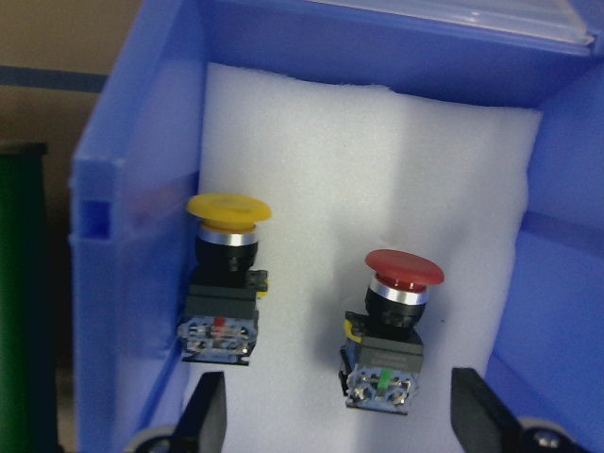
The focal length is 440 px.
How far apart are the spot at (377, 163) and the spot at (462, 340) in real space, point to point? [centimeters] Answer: 11.2 centimeters
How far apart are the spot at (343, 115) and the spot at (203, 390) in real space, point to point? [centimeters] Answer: 14.6 centimeters
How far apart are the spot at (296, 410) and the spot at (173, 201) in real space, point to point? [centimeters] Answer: 14.6 centimeters
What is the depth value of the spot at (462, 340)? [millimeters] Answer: 249 millimeters
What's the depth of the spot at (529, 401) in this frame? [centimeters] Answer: 21.8 centimeters
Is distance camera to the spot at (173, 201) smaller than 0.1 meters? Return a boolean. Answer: false
